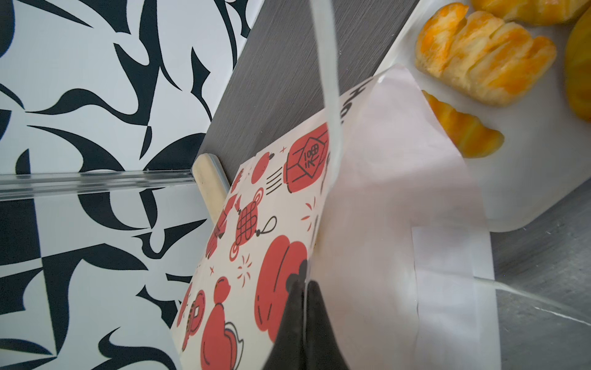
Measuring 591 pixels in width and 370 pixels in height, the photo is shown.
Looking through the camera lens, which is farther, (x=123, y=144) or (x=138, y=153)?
(x=138, y=153)

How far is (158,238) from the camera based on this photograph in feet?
1.656

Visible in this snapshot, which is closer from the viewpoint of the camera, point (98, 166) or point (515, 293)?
point (515, 293)

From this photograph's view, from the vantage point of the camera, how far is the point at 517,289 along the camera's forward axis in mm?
217

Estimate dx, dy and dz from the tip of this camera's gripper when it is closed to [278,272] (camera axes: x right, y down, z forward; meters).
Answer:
(-0.012, -0.005, 0.012)

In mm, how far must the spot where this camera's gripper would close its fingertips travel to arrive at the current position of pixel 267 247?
38

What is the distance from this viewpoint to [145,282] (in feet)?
1.427

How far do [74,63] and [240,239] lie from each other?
1.432 ft

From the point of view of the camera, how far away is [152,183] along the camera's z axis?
571 millimetres

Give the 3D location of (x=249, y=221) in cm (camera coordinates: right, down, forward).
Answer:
(-4.2, 3.2, 16.2)

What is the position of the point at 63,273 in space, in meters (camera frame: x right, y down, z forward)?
(-0.435, 0.163, 0.373)

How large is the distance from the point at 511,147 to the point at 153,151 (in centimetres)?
68.9

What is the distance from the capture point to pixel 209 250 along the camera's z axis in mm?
200

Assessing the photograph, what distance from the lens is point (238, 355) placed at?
10.6 cm

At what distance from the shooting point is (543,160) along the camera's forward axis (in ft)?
0.652

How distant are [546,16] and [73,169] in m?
0.774

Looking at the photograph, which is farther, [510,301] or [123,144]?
[123,144]

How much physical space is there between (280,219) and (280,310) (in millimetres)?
45

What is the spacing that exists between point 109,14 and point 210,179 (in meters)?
0.301

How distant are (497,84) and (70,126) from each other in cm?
65.8

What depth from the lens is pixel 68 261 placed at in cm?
38.6

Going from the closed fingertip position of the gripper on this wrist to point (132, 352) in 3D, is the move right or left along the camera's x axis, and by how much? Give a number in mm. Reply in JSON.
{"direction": "left", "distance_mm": 300}

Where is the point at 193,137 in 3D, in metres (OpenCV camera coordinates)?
(-0.309, -0.102, 0.578)

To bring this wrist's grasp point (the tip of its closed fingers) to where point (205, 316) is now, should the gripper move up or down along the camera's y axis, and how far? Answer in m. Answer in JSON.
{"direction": "down", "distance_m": 0.050}

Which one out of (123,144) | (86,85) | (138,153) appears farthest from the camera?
(138,153)

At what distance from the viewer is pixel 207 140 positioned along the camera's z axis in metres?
0.547

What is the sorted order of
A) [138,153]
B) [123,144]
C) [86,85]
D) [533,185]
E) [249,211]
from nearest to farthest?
[249,211], [533,185], [86,85], [123,144], [138,153]
